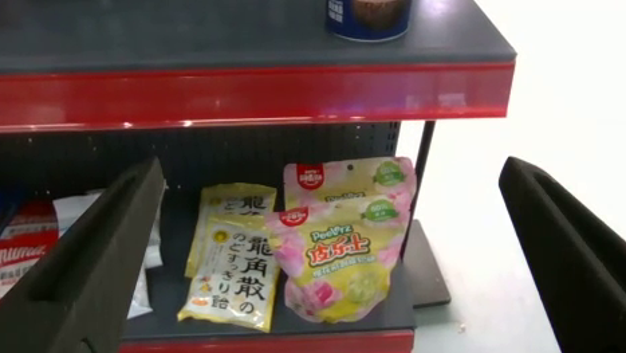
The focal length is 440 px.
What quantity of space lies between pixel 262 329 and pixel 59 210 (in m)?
0.375

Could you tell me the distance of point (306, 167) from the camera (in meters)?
0.573

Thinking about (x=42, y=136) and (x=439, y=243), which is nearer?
(x=42, y=136)

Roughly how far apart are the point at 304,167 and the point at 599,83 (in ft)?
6.916

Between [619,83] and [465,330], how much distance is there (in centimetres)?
159.3

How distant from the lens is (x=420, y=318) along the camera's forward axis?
1275 mm

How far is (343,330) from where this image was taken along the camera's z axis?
2.072 feet

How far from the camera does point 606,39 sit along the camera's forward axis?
240.7 centimetres

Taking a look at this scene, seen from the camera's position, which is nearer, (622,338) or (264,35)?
(622,338)

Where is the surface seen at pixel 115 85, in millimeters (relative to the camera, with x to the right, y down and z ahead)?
(-138, -64, 304)

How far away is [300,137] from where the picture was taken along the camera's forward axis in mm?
799

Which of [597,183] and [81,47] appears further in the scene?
[597,183]

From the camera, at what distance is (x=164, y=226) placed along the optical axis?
2.474 ft

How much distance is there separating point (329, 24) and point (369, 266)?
0.346 m

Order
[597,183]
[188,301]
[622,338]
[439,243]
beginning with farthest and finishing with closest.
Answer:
[597,183]
[439,243]
[188,301]
[622,338]

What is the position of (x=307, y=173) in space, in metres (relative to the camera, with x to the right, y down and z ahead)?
(-0.008, -0.003, 0.570)

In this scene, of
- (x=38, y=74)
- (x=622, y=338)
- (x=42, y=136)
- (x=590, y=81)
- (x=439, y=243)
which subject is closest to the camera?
(x=622, y=338)

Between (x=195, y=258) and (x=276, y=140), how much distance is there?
9.93 inches

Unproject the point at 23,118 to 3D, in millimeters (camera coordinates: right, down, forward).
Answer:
(-207, -41, 308)

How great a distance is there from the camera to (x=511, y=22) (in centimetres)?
249.2

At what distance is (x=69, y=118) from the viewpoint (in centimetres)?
31.0

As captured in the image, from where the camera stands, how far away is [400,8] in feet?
1.077

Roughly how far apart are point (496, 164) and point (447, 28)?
1502mm
